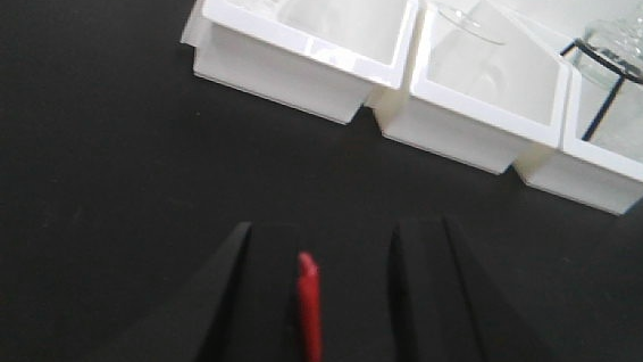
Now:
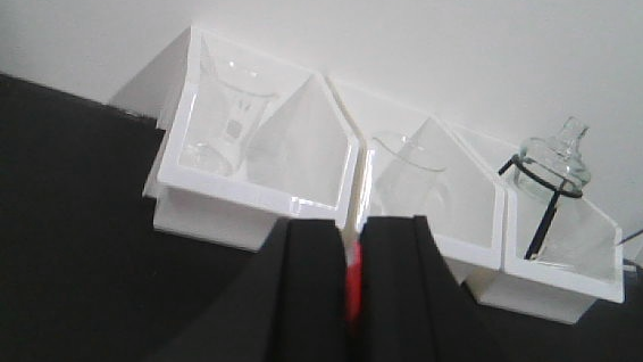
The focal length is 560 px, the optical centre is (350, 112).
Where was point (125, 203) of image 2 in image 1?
[162, 48]
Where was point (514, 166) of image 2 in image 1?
[576, 49]
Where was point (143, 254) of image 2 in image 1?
[187, 97]
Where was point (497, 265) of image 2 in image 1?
[554, 143]
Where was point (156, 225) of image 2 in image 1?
[196, 71]
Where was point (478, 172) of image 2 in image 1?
[540, 49]
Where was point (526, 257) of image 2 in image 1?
[584, 139]
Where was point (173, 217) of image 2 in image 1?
[215, 63]
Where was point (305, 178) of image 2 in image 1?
[353, 41]
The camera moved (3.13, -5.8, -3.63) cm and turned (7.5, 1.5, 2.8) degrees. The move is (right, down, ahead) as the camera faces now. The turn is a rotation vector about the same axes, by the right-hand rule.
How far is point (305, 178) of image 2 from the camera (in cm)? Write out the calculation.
Match in image 1: (353, 41)
Lens distortion: small
With the camera's turn undone = (353, 41) rotated by (-7.5, -1.5, -2.8) degrees = (337, 115)
Parallax in y = 115 - 178 = -63 px
Pixels from centre = 115 - 112 = 3 px
Depth = (focal length * move down - pixels from centre * move ahead) / parallax = (560 * (-5.8) - 3 * (-3.63)) / (-63) = (-3248 - (-10.89)) / (-63) = -3237.11 / (-63) = 51.4 cm
